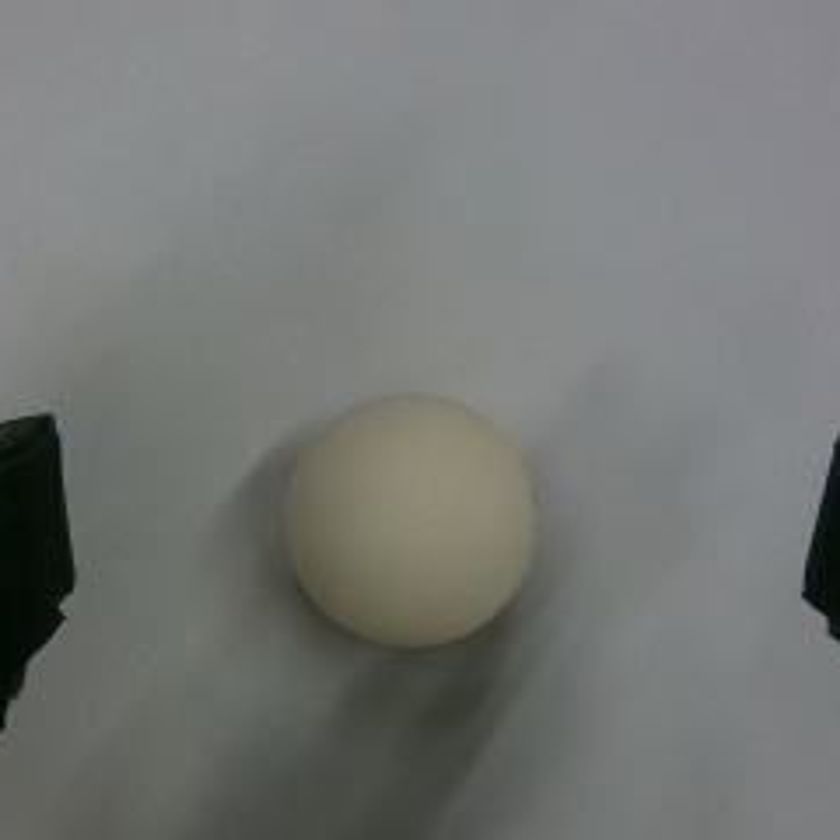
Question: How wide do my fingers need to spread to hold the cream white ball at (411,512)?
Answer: Just about 37 millimetres.

